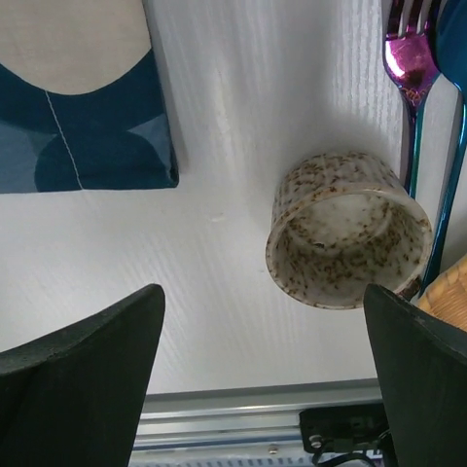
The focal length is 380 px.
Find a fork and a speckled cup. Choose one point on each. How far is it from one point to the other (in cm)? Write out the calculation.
Fork: at (410, 62), depth: about 14.9 cm
Speckled cup: at (348, 231), depth: about 20.0 cm
Gap in the image plane: about 6.7 cm
Depth gap = 20.0 - 14.9 = 5.1 cm
Straight-line distance = sqrt(gap in the image plane^2 + depth gap^2) = sqrt(6.7^2 + 5.1^2) = 8.4 cm
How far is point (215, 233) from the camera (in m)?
0.206
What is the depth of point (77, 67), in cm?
15.0
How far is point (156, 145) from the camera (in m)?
0.172
